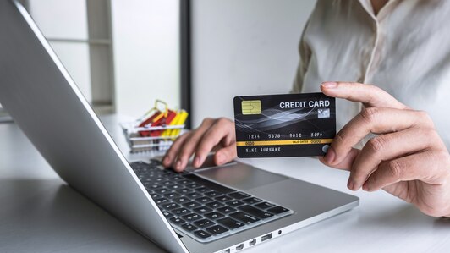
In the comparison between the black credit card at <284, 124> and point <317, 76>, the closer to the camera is the black credit card at <284, 124>.
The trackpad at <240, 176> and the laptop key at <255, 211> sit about 156 millimetres from each other.
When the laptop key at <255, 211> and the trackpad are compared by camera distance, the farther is the trackpad.
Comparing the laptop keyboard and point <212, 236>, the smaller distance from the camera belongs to point <212, 236>.
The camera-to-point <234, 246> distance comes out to 447 millimetres.
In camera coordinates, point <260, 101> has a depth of 482 millimetres.
